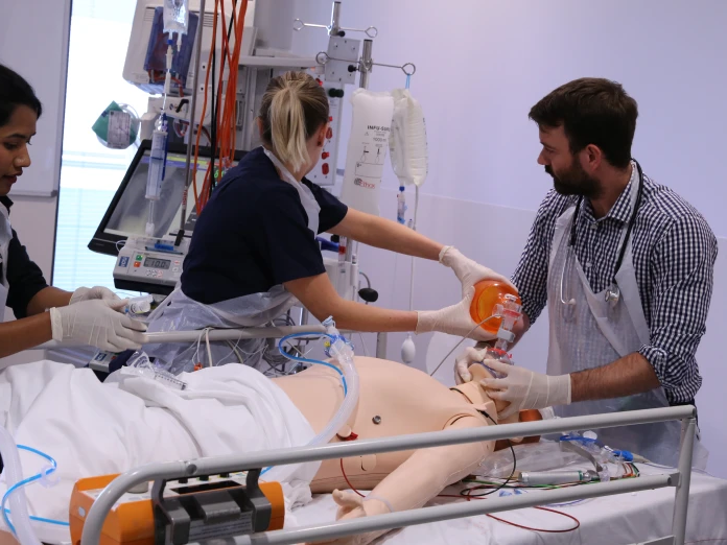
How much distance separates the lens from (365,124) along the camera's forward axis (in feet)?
11.0

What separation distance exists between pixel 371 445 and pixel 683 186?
210 cm

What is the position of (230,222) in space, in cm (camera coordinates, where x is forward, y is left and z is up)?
(224, 37, 14)

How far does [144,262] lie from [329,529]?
230 centimetres

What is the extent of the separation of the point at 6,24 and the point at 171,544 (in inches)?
192

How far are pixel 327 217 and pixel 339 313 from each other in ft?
1.49

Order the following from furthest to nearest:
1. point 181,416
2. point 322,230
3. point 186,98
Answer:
point 186,98 → point 322,230 → point 181,416

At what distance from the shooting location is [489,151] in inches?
160

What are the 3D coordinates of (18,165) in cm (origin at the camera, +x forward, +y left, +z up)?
(209, 89, 27)

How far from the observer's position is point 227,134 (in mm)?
3441

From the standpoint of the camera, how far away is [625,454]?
2.30 metres

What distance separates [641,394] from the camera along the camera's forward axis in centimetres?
239

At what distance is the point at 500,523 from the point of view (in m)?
1.81

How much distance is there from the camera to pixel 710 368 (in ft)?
9.54

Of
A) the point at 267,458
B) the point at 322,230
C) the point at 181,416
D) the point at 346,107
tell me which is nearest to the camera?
the point at 267,458

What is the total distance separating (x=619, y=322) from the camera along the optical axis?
2.39 m

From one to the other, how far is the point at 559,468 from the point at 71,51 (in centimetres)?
500

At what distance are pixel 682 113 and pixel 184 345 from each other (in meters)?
1.95

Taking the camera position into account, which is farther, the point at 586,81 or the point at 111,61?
the point at 111,61

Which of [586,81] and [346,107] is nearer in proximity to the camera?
[586,81]

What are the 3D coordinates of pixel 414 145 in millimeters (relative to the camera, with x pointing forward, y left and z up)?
(3680, -229, 574)

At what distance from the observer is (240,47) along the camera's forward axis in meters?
3.64

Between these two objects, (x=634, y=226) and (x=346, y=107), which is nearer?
(x=634, y=226)
